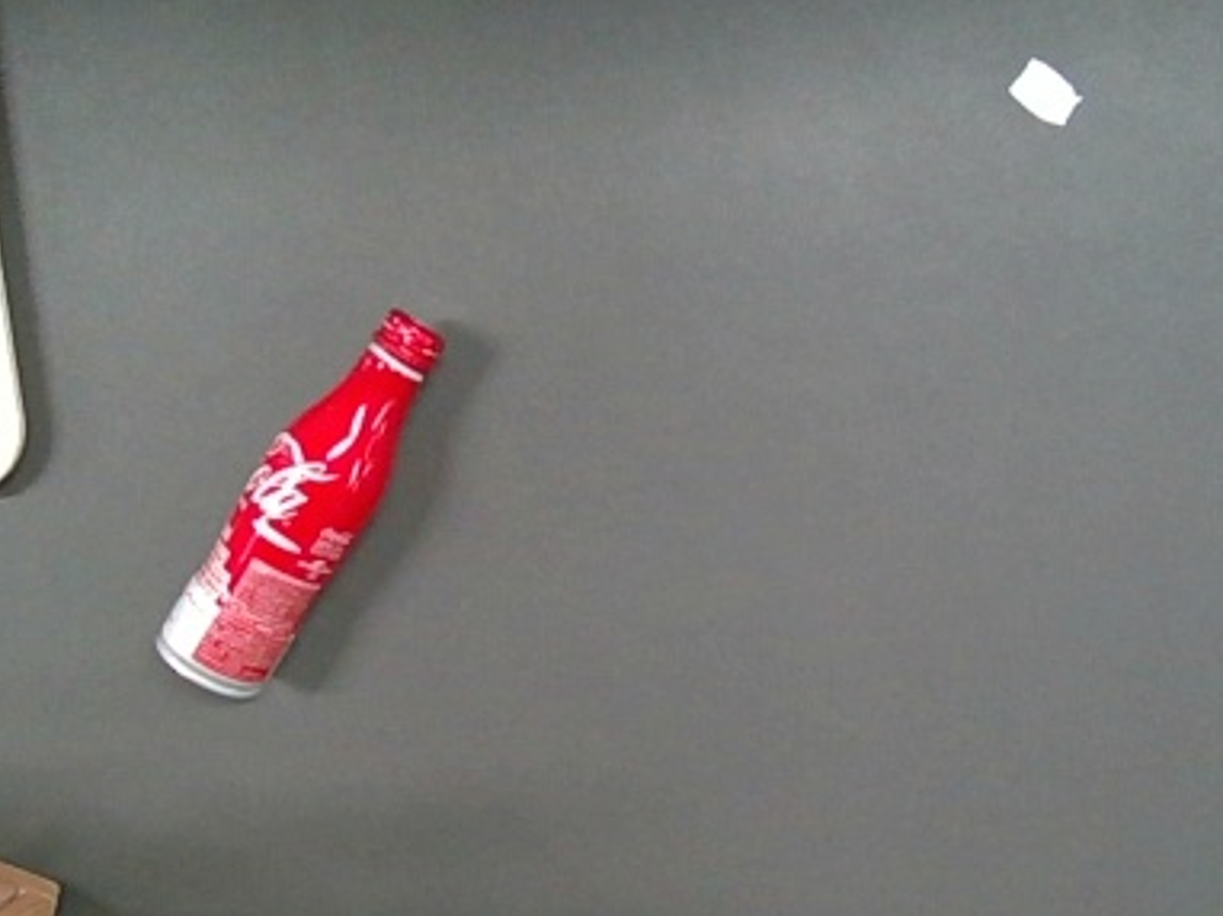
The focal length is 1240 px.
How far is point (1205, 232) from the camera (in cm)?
55.1
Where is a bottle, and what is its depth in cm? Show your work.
Pixel: (308, 501)
Edge pixels: (195, 680), (421, 323)
Size in pixels = sqrt((421 - 195)^2 + (680 - 323)^2) = 423 px
Physical size ≈ 18.8 cm
Distance from the camera = focal length * physical size / size in pixels = 1240 * 18.8 / 423 = 55.1 cm
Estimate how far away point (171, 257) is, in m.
0.559
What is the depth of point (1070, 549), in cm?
57.7
